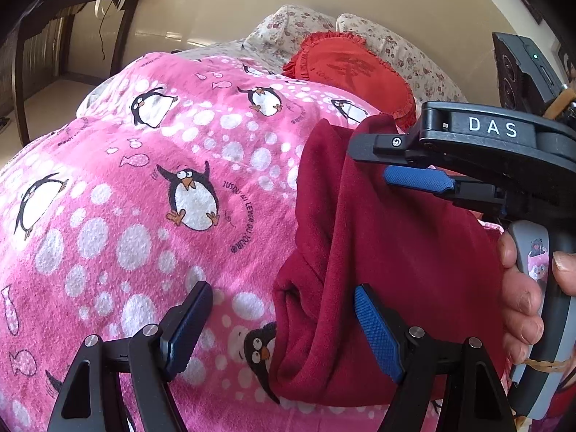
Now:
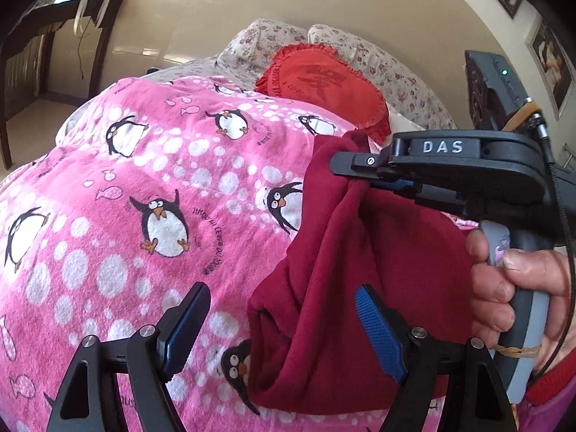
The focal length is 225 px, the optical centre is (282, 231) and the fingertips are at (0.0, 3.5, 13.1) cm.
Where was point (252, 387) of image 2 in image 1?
[273, 375]
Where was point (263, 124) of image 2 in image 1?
[297, 104]
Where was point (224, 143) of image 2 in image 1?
[257, 119]
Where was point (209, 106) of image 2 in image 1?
[240, 82]
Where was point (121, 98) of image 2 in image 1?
[148, 70]
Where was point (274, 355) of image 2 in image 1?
[298, 342]
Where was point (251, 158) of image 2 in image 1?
[284, 136]
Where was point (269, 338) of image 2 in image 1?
[294, 323]
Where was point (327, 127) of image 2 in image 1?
[359, 113]
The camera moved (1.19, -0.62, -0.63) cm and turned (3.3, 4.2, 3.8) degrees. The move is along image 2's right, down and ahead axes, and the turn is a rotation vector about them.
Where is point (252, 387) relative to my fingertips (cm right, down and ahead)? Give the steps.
Match in image 1: (273, 375)
Lens distortion: too large to triangulate
Estimated depth: about 11.1 cm
Right of the camera: about -1.8 cm
Down from the camera: about 9.4 cm
Offset = (right, down, depth) - fingertips = (-1.8, 9.4, 11.1) - (0.0, 3.5, 13.1) = (-1.8, 5.9, -2.0) cm
Is that point where the fingertips would close? no
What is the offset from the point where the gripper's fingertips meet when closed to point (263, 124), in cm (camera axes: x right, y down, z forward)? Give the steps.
Match in image 1: (297, 104)
Lens distortion: too large to triangulate
Estimated depth: about 22.9 cm
Right of the camera: about -2.0 cm
Down from the camera: about -11.8 cm
Offset = (right, down, depth) - fingertips = (-2.0, -11.8, 22.9) - (0.0, 3.5, 13.1) = (-2.0, -15.3, 9.8) cm
Is that point where the fingertips would close? no
